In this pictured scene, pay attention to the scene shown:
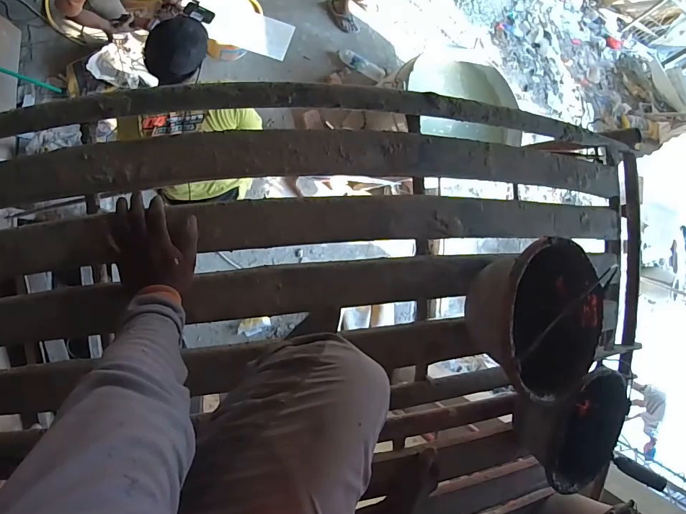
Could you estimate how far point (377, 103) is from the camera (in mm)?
662

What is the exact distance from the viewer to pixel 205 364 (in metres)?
0.562

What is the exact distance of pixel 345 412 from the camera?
41.0 cm

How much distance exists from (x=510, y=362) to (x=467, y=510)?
0.397m

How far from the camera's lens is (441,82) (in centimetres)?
224.0

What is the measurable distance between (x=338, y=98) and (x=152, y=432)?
1.768 feet

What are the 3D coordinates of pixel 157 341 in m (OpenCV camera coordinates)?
(-0.171, 0.077, 0.380)

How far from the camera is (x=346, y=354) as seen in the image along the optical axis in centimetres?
45.1

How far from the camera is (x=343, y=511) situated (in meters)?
0.401

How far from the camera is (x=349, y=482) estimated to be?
15.88 inches

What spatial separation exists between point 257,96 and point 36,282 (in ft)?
5.138

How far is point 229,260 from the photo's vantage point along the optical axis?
2.198 metres

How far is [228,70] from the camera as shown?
2292 millimetres

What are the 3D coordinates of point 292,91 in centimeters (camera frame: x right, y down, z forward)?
(-6.3, -24.1, 60.7)

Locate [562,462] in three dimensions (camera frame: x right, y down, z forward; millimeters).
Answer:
(404, 332, 648)

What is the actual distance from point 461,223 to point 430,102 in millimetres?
202

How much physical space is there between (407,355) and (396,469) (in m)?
0.205
